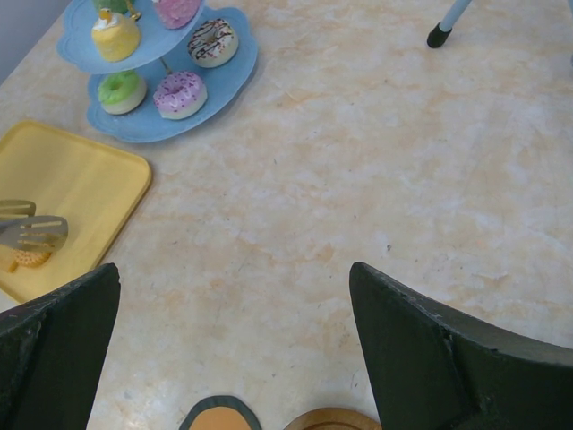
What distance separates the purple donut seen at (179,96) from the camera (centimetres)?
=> About 48 cm from the camera.
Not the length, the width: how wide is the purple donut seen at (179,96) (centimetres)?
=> 7 cm
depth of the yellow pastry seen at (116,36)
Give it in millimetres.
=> It's about 433 mm away.
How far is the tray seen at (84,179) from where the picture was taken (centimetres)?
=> About 51 cm.
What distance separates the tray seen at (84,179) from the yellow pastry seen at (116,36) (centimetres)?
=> The distance is about 19 cm.
